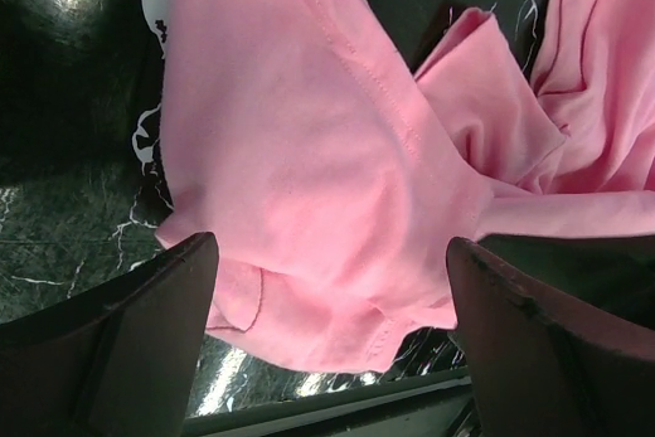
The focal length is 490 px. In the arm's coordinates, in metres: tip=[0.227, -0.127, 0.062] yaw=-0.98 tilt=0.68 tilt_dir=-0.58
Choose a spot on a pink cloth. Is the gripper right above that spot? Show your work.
Pink cloth: at (334, 169)
Spot straight below the gripper: (274, 188)
Offset right in the picture ~ 0.027 m
Offset up in the picture ~ -0.004 m
Picture right, in the arm's axes = (cos(yaw), sin(yaw)) = (cos(-0.98), sin(-0.98)) = (0.557, -0.830)
Picture up, in the arm's axes = (-sin(yaw), cos(yaw)) = (0.830, 0.557)
Move = offset right * picture right + offset up * picture up = 0.027 * (0.557, -0.830) + (-0.004) * (0.830, 0.557) = (0.012, -0.025) m
Goal = tip + move = (0.227, -0.127) + (0.012, -0.025) = (0.239, -0.152) m
Distance to move = sqrt(0.012**2 + (-0.025)**2) = 0.028 m
Lined up (within 0.02 m)? 0.028 >= 0.02, so no
